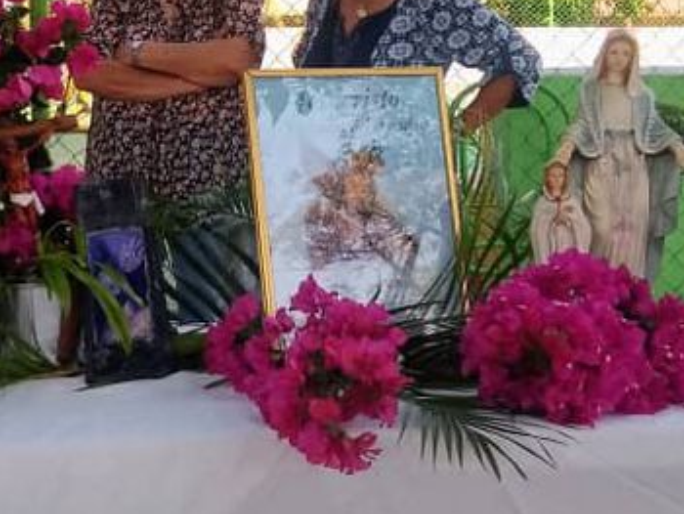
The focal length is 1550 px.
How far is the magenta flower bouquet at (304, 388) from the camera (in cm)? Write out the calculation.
Opposite edges: (225, 314), (379, 453)
True size ~ 24.3 cm
Apparent size = sqrt((379 - 225)**2 + (453 - 314)**2) = 207 px
Distance from the camera = focal length * true size / apparent size = 1550 * 24.3 / 207 = 182.0 cm
